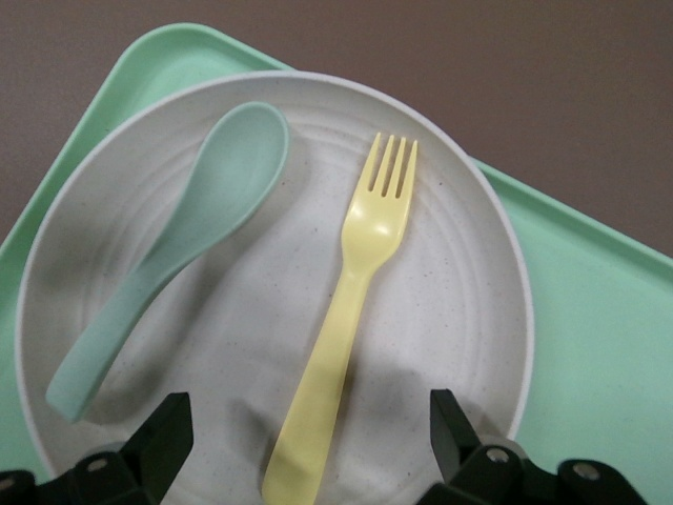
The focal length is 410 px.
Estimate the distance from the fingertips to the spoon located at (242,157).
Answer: 10.4 cm
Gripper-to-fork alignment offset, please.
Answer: right: 2.5 cm, up: 7.1 cm
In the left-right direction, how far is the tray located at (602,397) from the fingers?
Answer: right: 11.8 cm
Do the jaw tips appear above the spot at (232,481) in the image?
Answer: yes
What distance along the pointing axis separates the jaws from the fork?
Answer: 1.0 cm
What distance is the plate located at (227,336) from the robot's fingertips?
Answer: 4.5 cm
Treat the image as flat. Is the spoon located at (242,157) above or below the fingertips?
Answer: above
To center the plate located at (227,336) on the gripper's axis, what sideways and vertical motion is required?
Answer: left: 3.6 cm, up: 2.4 cm
